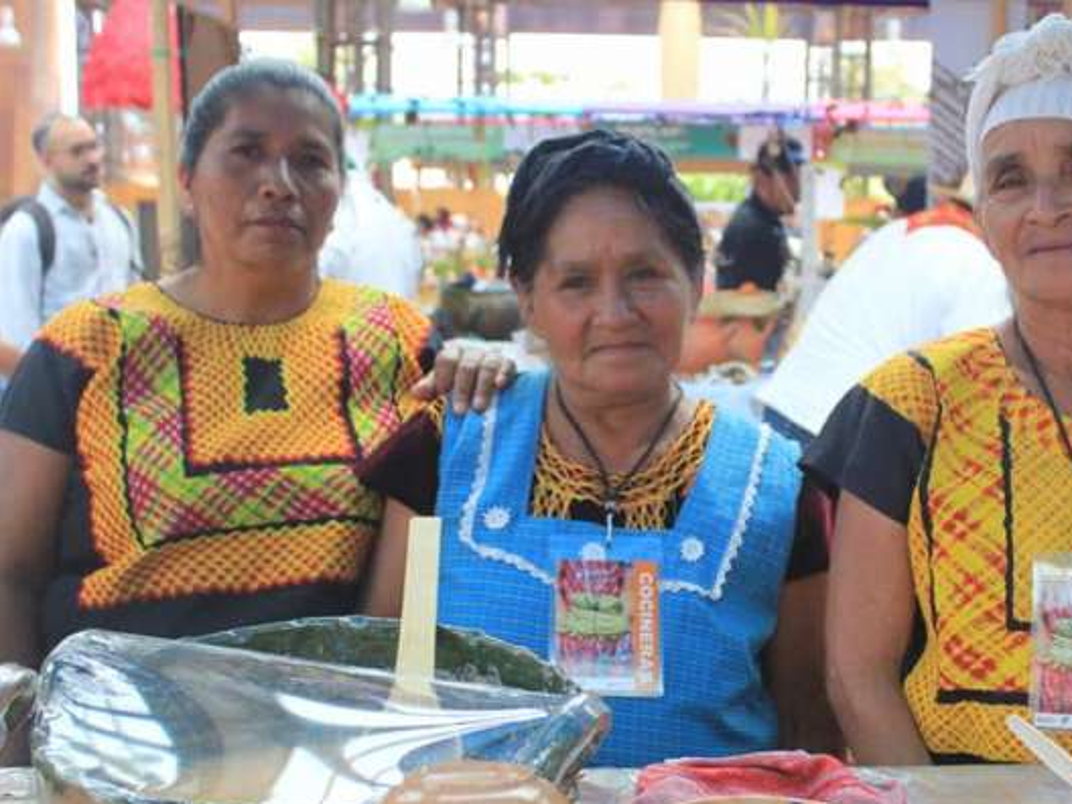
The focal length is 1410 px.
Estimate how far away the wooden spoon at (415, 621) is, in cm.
107.5
